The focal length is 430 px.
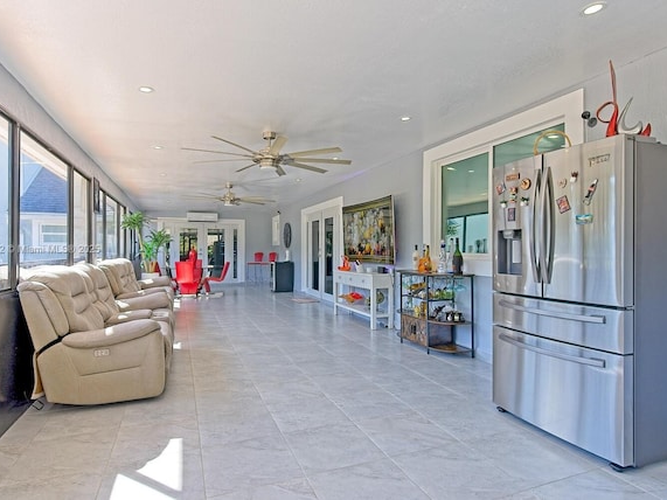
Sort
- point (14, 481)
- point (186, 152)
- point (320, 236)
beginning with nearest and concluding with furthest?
point (14, 481) → point (186, 152) → point (320, 236)

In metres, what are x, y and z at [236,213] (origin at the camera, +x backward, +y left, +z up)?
(-13.59, 3.08, 1.17)

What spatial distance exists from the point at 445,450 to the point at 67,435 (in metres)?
2.26

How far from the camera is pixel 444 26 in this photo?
2445 mm

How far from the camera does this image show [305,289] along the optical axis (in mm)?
10520

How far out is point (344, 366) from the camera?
4.12 metres

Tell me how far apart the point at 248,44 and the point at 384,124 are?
2036mm

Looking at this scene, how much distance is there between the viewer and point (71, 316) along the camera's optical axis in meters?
3.18

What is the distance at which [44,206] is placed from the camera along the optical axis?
4.16 meters

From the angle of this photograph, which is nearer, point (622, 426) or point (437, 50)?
point (622, 426)

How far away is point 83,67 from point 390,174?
4202 mm

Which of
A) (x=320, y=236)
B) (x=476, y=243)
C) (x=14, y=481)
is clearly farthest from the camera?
(x=320, y=236)

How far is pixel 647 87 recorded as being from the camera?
114 inches

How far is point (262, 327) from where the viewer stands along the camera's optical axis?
6100mm

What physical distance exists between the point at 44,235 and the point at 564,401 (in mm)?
4568

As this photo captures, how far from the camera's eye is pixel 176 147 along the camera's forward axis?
525 centimetres

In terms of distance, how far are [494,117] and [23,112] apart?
4.06 metres

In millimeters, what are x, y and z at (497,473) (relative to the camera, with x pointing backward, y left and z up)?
(-2171, -819, -1122)

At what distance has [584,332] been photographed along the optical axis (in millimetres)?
2393

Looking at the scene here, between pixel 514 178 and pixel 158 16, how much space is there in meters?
2.37

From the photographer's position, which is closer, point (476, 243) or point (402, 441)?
point (402, 441)

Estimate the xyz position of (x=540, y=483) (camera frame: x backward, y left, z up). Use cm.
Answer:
(-209, -100, -113)

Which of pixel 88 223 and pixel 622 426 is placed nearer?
pixel 622 426
